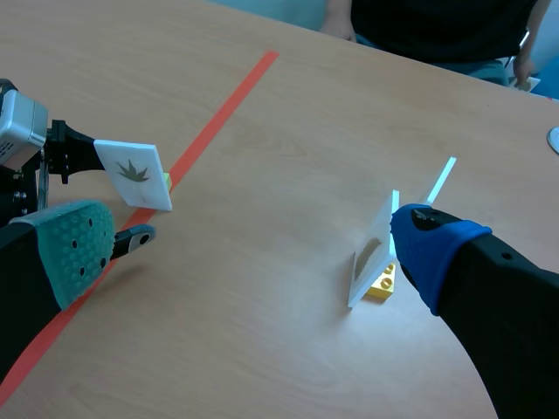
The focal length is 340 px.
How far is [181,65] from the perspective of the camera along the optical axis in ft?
1.75

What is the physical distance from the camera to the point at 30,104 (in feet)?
0.82

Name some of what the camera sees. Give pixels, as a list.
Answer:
- yellow brick (382, 286)

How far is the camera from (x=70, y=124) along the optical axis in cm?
44.8

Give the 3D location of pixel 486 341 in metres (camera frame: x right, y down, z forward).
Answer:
(0.047, 0.031, 0.079)

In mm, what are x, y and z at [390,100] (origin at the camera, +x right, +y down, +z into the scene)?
(165, -167, 530)

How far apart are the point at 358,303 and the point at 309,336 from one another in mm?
61

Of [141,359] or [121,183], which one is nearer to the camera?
[141,359]

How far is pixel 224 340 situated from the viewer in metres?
0.32

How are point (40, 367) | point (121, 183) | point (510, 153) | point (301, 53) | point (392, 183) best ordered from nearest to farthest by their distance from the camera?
point (40, 367)
point (121, 183)
point (392, 183)
point (510, 153)
point (301, 53)

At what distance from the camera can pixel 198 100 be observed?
19.42 inches

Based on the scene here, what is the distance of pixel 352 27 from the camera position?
0.80m

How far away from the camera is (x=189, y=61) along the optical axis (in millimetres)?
542

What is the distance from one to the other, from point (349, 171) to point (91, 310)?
0.33 metres

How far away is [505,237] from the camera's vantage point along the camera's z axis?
1.332ft

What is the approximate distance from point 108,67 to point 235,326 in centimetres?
44.3

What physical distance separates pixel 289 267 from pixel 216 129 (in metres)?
0.22

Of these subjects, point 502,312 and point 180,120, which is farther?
point 180,120
